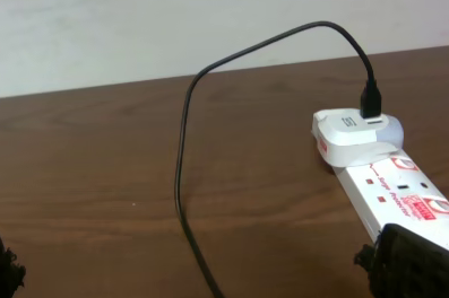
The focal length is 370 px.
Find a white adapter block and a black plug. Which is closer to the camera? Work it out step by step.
White adapter block: at (394, 194), depth ≈ 29.6 cm
Black plug: at (371, 99), depth ≈ 33.2 cm
Depths: 29.6 < 33.2
Closer: white adapter block
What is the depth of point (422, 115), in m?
0.418
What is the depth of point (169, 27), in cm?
57.4
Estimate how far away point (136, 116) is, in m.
0.522
